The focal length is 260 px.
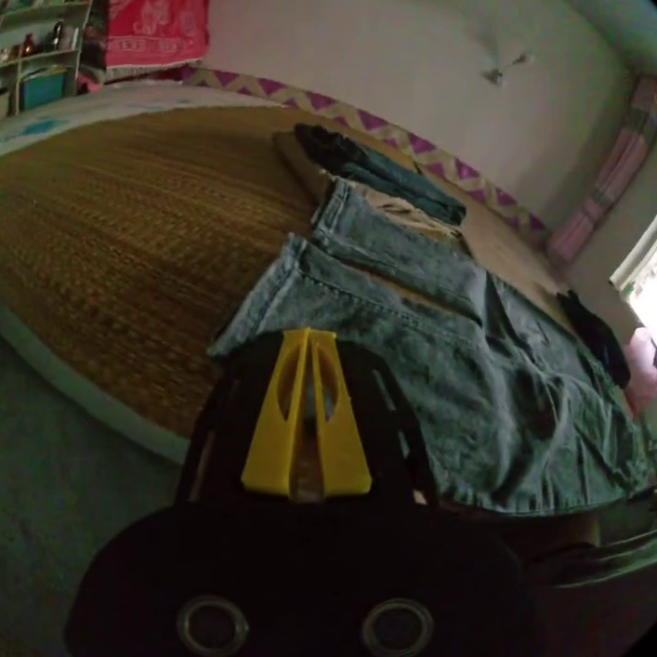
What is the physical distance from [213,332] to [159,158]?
0.439 metres

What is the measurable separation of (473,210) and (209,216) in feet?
5.123

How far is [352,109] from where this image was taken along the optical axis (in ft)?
5.399

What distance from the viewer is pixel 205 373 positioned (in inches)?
7.04

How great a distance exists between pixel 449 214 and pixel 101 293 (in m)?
0.730

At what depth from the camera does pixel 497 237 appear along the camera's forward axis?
44.84 inches

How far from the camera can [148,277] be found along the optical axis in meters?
0.208

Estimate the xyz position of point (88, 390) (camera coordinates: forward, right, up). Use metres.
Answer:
(0.130, -0.163, -0.042)

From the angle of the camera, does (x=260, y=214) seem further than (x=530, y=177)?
No

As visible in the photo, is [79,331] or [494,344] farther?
[494,344]

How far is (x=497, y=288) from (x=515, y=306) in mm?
74

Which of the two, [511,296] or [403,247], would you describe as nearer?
[403,247]

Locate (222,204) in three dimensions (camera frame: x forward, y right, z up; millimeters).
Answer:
(334, -150, 177)

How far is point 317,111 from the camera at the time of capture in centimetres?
168.0

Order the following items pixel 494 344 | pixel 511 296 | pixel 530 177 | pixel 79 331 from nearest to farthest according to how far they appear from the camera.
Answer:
pixel 79 331 < pixel 494 344 < pixel 511 296 < pixel 530 177

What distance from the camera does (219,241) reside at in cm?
27.9

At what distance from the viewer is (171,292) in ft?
0.686

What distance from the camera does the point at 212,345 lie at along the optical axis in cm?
19.1

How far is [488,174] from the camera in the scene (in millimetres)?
1793

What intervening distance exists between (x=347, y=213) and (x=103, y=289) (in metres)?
0.370

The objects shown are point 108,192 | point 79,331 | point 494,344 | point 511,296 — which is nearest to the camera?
point 79,331

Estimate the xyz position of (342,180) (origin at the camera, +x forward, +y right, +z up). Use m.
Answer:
(0.424, 0.027, 0.260)

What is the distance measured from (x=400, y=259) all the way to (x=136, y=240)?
358 mm
